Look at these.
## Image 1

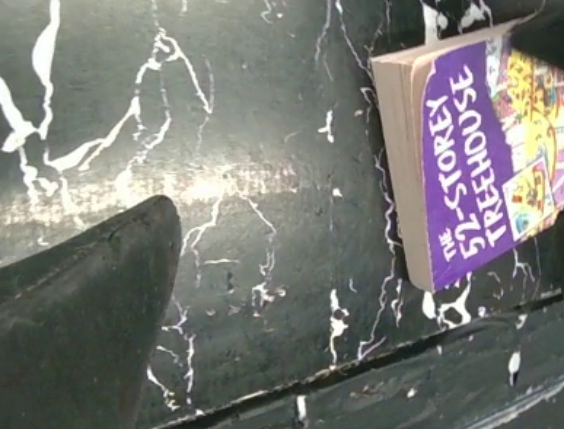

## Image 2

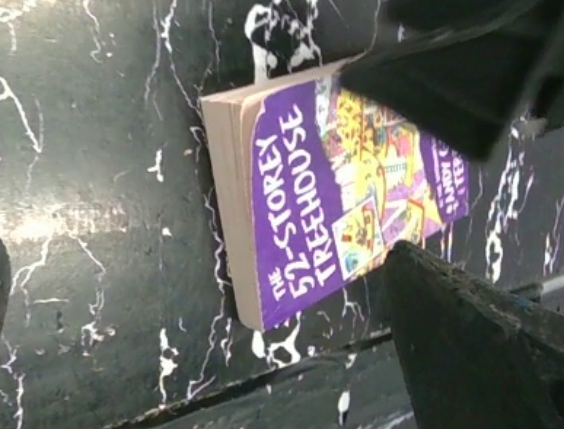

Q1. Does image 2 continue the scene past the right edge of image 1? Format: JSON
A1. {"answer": "yes"}

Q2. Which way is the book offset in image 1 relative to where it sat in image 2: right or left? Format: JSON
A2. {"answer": "right"}

